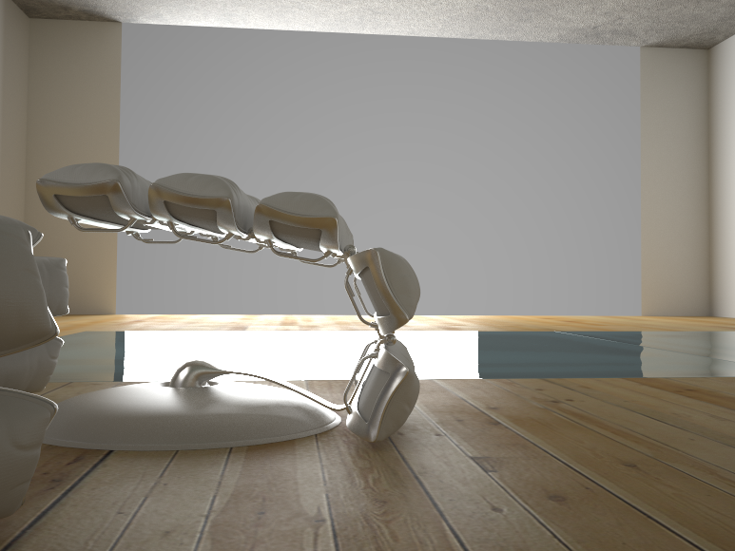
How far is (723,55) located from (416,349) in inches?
215

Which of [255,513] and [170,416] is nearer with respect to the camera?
[255,513]

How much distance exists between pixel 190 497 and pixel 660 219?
7159mm

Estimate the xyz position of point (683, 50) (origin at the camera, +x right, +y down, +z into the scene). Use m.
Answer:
(2.89, -2.06, 7.54)

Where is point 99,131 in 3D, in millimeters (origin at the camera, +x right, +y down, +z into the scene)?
(-2227, -1200, 7089)

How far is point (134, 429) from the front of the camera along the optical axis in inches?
50.8

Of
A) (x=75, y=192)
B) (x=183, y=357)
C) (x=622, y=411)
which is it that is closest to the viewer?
(x=75, y=192)

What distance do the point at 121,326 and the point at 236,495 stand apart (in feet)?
14.1

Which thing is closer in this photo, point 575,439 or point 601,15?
point 575,439

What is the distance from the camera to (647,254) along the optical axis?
7.49 m

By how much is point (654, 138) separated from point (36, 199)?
5.38 m

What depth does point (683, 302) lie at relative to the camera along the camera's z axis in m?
7.51

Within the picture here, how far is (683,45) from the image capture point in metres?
7.44

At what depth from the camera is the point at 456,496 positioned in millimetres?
980

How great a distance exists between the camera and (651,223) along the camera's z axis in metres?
7.50

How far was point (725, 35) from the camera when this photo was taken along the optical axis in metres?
7.13

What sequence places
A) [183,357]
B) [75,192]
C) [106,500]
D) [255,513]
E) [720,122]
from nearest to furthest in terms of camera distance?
[255,513], [106,500], [75,192], [183,357], [720,122]

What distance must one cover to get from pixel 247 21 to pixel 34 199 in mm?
2289

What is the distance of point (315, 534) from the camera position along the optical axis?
0.83 m

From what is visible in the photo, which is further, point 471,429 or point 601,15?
point 601,15

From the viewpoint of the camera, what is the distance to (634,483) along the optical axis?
1.04m

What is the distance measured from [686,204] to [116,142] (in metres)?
5.03

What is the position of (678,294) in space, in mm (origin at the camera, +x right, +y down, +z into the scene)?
(2812, 169, 7512)
